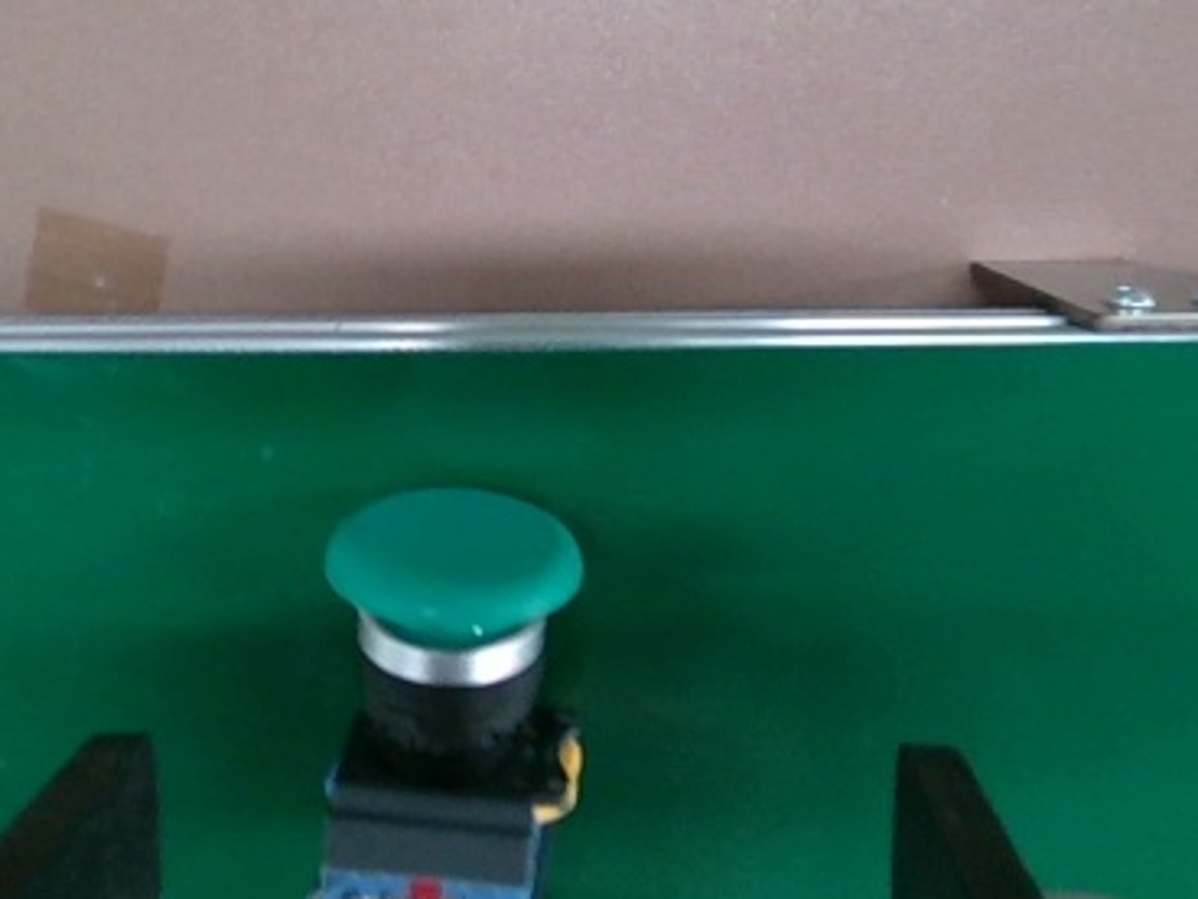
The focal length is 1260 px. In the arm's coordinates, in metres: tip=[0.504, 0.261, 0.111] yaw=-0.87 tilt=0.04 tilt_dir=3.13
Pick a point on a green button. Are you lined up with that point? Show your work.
Green button: pixel (450, 565)
Where the gripper would land: (556, 659)
Gap right in the picture ≈ -0.016 m
Gap up in the picture ≈ 0.017 m
Picture right, in the arm's axes = (cos(yaw), sin(yaw)) = (cos(-0.87), sin(-0.87)) = (0.645, -0.764)
Picture up, in the arm's axes = (-sin(yaw), cos(yaw)) = (0.764, 0.645)
Move = gap right × picture right + gap up × picture up = -0.016 × (0.645, -0.764) + 0.017 × (0.764, 0.645) = (0.003, 0.023) m
New position = tip + move = (0.504, 0.261) + (0.003, 0.023) = (0.507, 0.284) m
Distance to move = √(0.003² + 0.023²) = 0.023 m
Lined up (within 0.02 m)? 0.023 ≥ 0.02, so no
